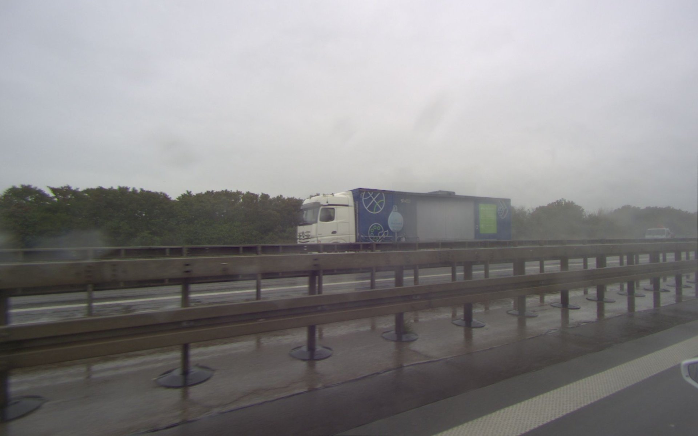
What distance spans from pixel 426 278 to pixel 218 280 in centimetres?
268

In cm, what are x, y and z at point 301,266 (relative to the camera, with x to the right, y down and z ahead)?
(-56, 49, 400)

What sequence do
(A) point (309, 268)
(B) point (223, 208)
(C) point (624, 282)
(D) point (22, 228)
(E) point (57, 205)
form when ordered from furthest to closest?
(B) point (223, 208) > (E) point (57, 205) > (D) point (22, 228) > (C) point (624, 282) > (A) point (309, 268)

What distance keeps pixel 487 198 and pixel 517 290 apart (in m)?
21.9

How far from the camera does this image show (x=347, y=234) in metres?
19.9

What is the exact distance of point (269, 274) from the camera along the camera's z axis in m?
3.72

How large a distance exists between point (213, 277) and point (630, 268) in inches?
328

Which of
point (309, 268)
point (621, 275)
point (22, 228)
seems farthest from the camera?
point (22, 228)

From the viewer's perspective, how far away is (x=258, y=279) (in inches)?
144

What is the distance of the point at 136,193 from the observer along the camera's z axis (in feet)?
77.8

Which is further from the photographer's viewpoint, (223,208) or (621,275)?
(223,208)

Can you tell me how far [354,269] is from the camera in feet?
14.1

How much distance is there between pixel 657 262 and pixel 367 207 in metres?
14.0

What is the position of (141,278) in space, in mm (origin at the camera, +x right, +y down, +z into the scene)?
(-1862, 496, 3175)

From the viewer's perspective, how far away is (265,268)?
3.75 metres

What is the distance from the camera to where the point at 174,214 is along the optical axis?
25.5 meters

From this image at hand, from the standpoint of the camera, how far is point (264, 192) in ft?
97.5

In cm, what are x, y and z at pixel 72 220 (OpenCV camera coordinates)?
(-1707, -2, 2189)

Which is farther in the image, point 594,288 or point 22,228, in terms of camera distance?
point 22,228

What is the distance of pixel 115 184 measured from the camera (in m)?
23.9

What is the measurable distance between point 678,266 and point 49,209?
3006 cm

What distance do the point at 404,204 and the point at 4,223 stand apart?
22468 mm

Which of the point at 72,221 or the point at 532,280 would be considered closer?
the point at 532,280
